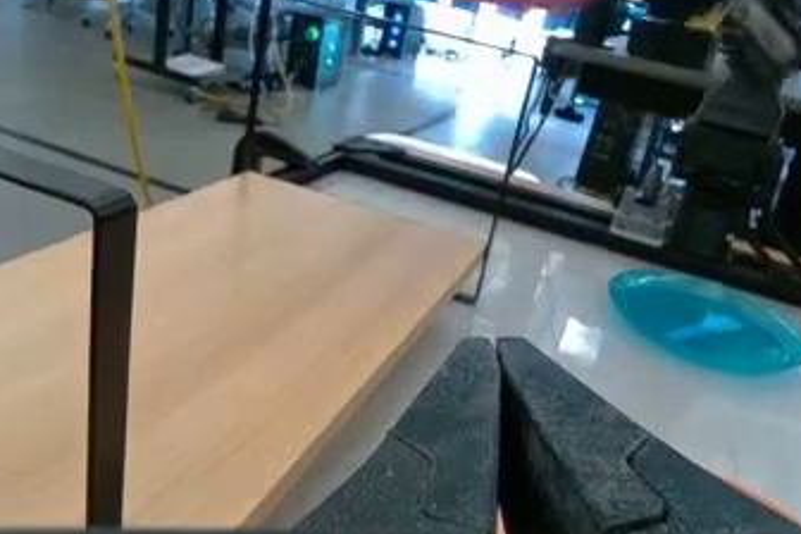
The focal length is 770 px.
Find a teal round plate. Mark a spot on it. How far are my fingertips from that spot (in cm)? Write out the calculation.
Where the fingertips would meet: at (495, 382), depth ≈ 11.0 cm
Teal round plate: at (694, 315), depth ≈ 61.4 cm
Forward = object depth - fingertip depth = 61.4 - 11.0 = 50.4 cm
Right of the fingertips ≈ 20.6 cm
Down from the fingertips ≈ 3.5 cm
Total distance = √(forward² + right² + down²) = √(50.4² + 20.6² + 3.5²) = 54.6 cm
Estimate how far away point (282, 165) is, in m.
0.76
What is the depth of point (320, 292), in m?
0.45
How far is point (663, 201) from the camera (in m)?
0.83
